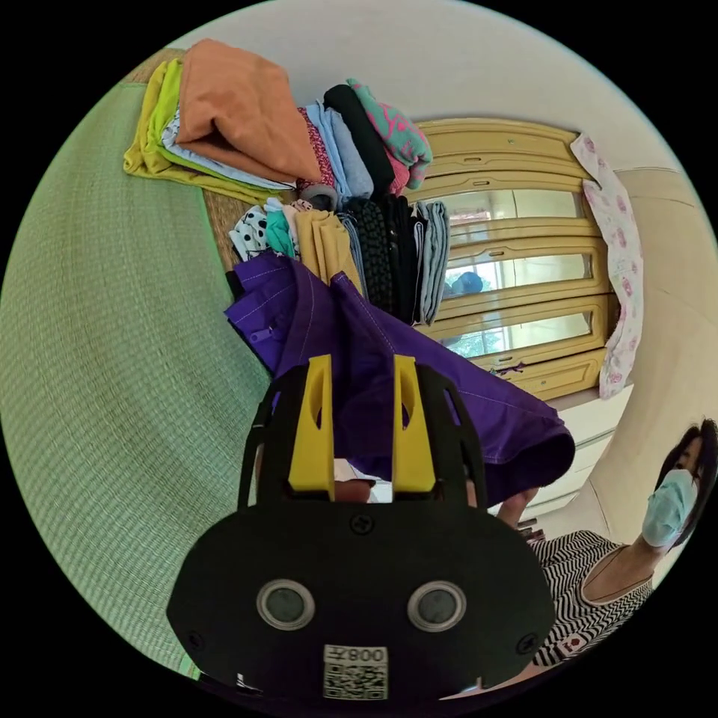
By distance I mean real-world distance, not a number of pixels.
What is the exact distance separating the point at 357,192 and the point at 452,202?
1.798 feet

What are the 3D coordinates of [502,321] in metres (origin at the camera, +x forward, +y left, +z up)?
(0.910, -0.710, 0.224)

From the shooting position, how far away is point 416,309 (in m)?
0.574

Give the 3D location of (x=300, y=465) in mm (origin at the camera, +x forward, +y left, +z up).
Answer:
(67, 22, -35)

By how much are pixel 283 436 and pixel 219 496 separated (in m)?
0.177

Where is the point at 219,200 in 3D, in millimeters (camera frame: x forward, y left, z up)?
(203, 206, 240)

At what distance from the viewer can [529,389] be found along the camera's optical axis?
101.1 centimetres

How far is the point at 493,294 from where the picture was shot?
0.857 metres

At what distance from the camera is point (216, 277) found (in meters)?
0.208

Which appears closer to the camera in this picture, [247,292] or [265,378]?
[247,292]

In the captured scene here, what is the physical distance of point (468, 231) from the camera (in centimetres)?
74.6

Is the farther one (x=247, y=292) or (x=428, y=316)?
(x=428, y=316)

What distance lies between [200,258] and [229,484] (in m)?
0.257

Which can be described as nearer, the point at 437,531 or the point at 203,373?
the point at 437,531

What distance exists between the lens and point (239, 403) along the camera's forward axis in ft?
0.723

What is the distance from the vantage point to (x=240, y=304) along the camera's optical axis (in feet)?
0.676

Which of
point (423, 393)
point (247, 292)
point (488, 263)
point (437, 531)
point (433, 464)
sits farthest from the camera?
point (488, 263)

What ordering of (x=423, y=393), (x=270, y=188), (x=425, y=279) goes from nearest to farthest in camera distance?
1. (x=423, y=393)
2. (x=270, y=188)
3. (x=425, y=279)

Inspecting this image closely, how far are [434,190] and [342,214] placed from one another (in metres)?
0.519

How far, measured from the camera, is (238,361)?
0.759 feet

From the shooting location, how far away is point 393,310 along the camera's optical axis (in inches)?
22.18

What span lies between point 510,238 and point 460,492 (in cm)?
111.0

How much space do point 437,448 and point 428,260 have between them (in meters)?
0.550
